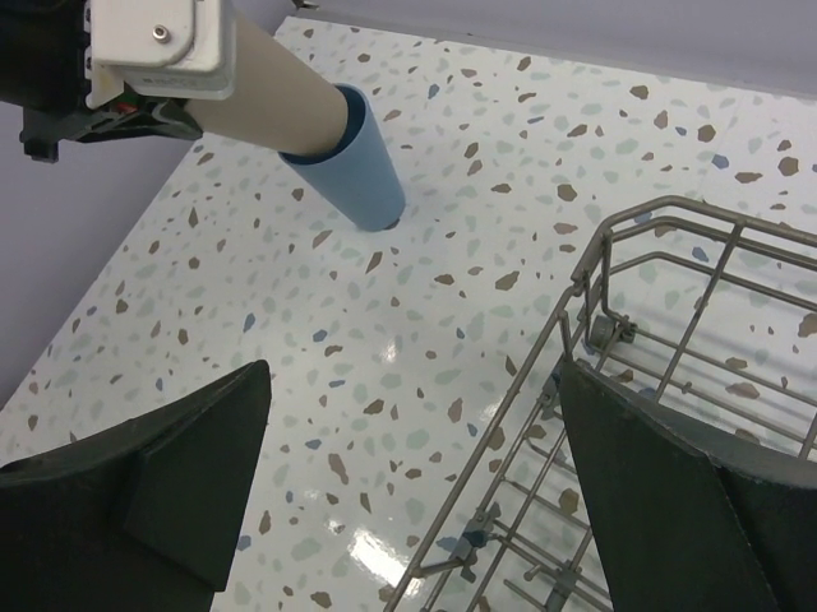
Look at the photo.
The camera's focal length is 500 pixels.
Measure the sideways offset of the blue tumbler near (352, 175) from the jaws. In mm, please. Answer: 55mm to the left.
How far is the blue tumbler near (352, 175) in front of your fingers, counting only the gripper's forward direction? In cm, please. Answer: Approx. 28.1cm.
